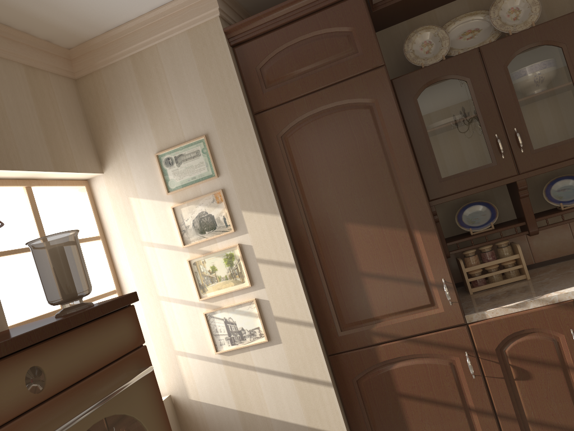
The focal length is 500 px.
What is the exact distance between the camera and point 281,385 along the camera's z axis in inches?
87.2

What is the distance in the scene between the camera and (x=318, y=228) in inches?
85.4

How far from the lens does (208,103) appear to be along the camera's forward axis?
2.22 m

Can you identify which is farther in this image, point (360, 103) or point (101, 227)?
point (101, 227)

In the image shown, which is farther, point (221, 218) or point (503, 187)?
point (503, 187)

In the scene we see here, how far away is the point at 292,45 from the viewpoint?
2.15 m

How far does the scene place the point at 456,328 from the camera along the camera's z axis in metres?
2.04

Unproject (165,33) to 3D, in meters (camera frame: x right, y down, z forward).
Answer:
(-0.55, -0.82, 2.25)

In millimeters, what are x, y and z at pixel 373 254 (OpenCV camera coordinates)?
(366, 166, 2112)

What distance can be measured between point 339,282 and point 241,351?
0.56 metres

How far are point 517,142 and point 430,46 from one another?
2.03 feet

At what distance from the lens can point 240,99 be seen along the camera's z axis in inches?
86.0

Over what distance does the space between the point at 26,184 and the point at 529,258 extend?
2.35 metres

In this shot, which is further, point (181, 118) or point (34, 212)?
point (181, 118)

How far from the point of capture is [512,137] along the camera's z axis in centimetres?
221

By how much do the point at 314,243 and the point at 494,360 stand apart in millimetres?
868

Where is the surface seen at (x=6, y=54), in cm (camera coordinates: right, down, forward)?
(-112, -65, 199)

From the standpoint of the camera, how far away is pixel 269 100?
2.19 metres

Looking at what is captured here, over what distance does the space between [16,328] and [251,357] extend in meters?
1.05

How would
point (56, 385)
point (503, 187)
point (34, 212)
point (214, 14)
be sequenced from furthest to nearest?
point (503, 187) > point (214, 14) > point (34, 212) > point (56, 385)

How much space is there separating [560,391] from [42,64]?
2.55 meters

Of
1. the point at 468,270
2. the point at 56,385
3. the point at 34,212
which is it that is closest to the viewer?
the point at 56,385

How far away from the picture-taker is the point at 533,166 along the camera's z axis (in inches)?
86.4
